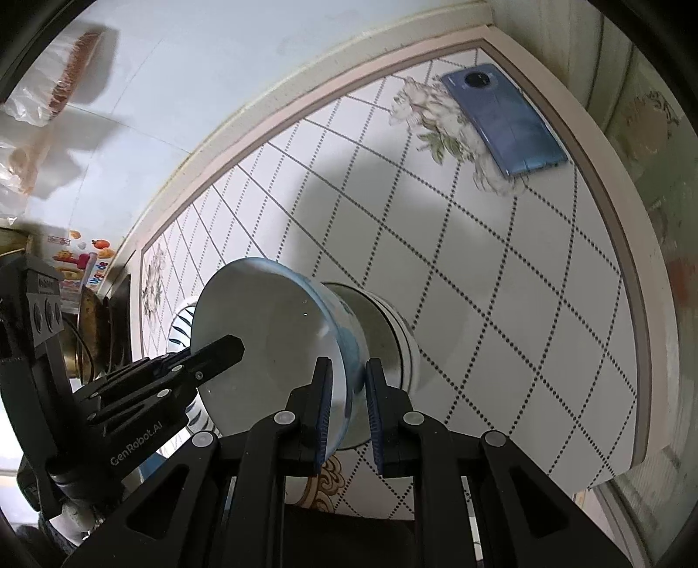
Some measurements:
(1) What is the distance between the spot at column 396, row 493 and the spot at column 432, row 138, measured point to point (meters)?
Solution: around 0.349m
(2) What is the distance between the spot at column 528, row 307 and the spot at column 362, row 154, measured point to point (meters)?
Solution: around 0.221m
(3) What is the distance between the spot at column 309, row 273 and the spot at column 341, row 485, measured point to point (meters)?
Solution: around 0.227m
